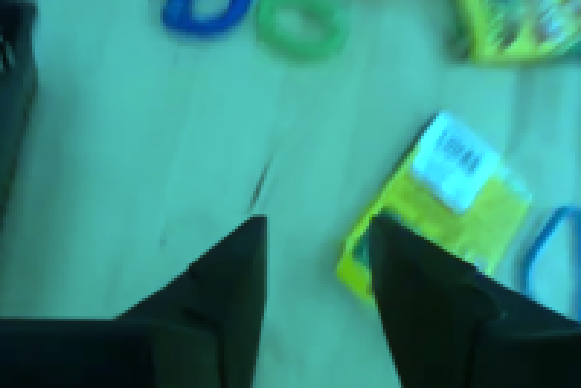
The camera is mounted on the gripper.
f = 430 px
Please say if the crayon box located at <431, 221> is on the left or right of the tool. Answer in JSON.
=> {"estimate": "right"}
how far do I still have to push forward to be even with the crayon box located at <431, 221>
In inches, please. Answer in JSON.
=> {"estimate_in": 3.9}
